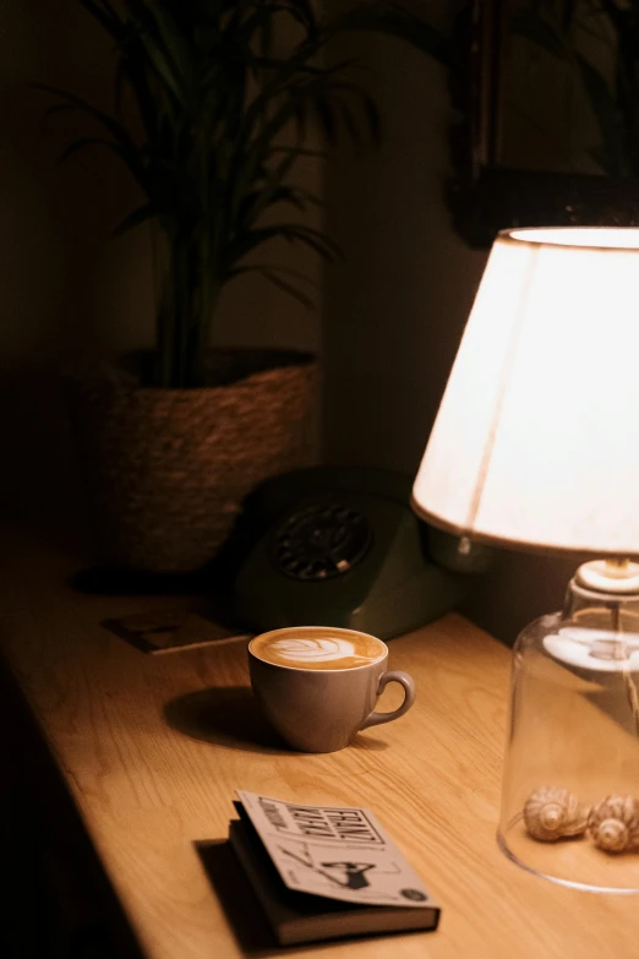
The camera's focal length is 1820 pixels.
Edge to edge, the woven wicker basket planter located at 187,453 spans twenty-five centimetres.
In reality, the seashell located at 553,815 is four centimetres wide.
The book located at 327,871 measures ten centimetres across.
Taking depth into account, the seashell located at 553,815 and the book located at 327,871 are eighteen centimetres apart.
